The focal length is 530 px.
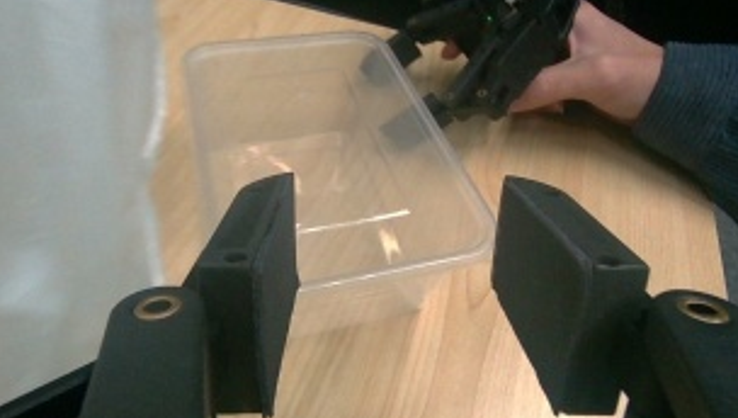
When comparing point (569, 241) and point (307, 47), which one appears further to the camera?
point (307, 47)

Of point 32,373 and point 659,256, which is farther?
point 659,256

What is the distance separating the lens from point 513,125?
1.201 ft

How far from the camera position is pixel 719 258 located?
304 mm

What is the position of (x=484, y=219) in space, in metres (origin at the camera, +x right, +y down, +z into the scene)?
(0.049, 0.005, 0.228)

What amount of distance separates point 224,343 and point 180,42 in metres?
0.38

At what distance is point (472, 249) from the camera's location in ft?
0.71

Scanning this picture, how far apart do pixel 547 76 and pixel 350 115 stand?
0.398ft

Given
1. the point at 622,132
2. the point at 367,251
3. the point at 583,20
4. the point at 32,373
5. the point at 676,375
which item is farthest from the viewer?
the point at 622,132

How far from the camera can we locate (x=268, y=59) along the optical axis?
0.29 m

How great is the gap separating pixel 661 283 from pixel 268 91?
0.24 metres

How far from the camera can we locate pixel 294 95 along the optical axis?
12.53 inches

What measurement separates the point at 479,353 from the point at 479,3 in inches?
8.23

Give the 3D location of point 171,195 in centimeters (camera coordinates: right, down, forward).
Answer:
(-11.4, -0.8, 29.8)

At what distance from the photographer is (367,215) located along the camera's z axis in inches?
11.82

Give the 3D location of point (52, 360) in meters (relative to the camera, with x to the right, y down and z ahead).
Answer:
(-0.139, 0.067, 0.225)

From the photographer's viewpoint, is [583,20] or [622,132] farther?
[622,132]

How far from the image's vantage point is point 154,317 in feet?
0.22

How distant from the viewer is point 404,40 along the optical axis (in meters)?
0.36

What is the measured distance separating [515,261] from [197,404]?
0.06 m

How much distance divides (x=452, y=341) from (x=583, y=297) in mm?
183

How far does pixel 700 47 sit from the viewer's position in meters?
0.32

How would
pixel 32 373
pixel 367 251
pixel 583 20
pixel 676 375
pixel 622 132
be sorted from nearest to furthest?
pixel 676 375 < pixel 32 373 < pixel 367 251 < pixel 583 20 < pixel 622 132
